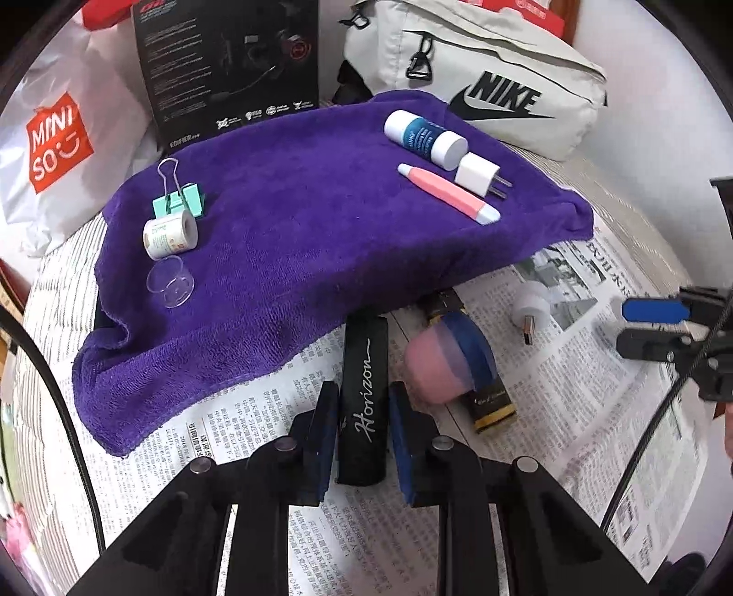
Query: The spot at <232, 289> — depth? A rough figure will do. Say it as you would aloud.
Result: one hundred forty-eight millimetres
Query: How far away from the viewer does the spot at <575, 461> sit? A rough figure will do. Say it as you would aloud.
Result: one hundred three millimetres
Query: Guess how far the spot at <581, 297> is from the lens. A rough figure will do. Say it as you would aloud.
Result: one hundred sixty-three millimetres
